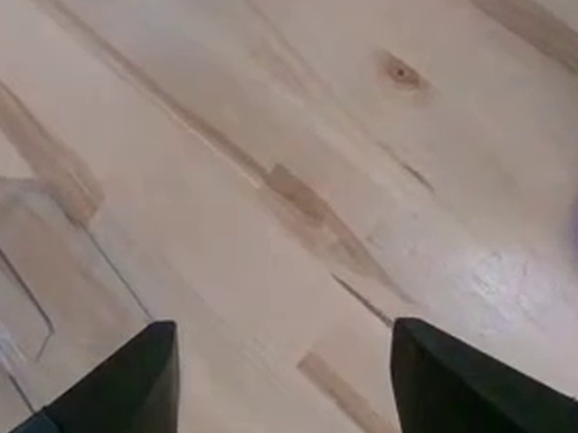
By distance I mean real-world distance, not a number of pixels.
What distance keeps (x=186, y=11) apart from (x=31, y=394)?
227 millimetres

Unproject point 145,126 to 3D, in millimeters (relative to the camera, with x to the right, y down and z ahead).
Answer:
(-70, -43, 325)

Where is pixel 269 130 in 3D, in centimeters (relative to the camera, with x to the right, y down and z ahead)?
(-0.9, -3.8, 30.0)

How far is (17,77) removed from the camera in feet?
1.157

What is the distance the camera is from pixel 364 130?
0.284 m

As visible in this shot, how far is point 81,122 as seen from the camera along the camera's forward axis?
33.9 centimetres

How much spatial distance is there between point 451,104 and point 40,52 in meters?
0.212

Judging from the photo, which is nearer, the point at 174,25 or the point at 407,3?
the point at 407,3

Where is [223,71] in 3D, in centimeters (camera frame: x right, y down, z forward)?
(-3.0, -6.6, 30.6)

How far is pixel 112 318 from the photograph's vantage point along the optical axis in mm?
342

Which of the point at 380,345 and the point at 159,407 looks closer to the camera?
the point at 159,407

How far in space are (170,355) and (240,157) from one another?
8.66 inches

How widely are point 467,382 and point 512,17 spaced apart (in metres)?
0.209

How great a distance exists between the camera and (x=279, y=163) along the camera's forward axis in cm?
30.0

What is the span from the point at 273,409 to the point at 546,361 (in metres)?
0.120

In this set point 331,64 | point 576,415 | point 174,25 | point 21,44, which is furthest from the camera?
point 21,44

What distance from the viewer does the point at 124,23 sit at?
324 mm

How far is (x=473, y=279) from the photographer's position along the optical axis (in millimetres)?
272

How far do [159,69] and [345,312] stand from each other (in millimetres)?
143

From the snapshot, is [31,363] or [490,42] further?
[31,363]

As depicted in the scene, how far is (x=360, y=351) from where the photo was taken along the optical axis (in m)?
0.293

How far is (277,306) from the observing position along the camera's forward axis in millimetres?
305

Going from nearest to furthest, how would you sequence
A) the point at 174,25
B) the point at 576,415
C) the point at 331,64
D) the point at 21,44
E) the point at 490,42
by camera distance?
the point at 576,415 → the point at 490,42 → the point at 331,64 → the point at 174,25 → the point at 21,44
